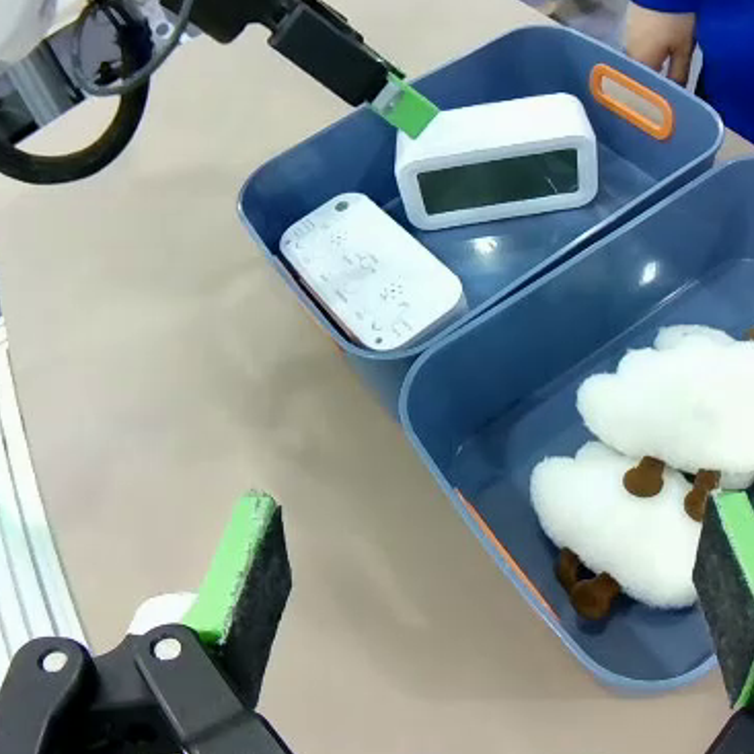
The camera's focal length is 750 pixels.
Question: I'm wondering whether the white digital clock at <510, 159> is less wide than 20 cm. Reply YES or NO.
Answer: YES

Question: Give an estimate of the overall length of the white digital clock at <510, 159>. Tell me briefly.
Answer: Roughly 13.1 cm.

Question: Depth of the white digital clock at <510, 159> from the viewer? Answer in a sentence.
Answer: The white digital clock at <510, 159> sits about 47.9 cm away.

